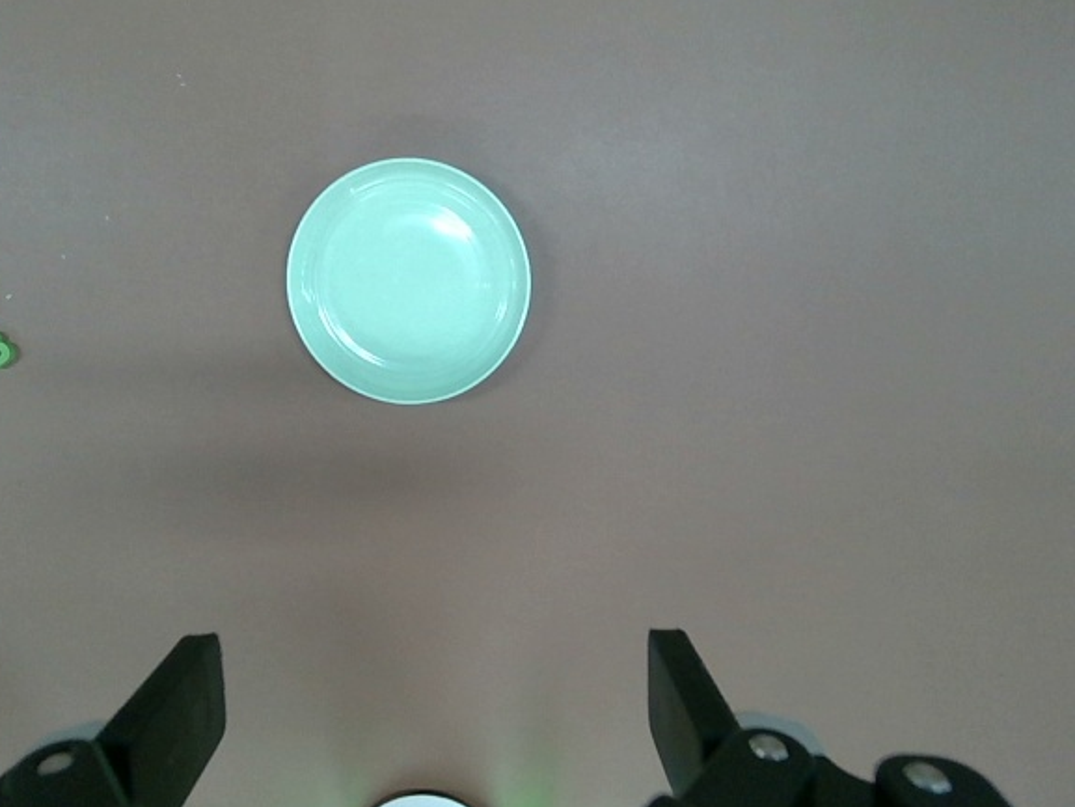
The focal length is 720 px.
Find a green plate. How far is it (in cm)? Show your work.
Pixel: (410, 280)
Endpoints: (321, 194), (494, 366)
Size in the image = √((494 − 321)² + (366 − 194)²) = 244 px
True size ≈ 19.6 cm
Distance from the camera = focal length × true size / size in the image = 720 × 19.6 / 244 = 57.8 cm
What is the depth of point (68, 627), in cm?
67.1
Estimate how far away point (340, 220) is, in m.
0.593
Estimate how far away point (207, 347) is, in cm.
62.1
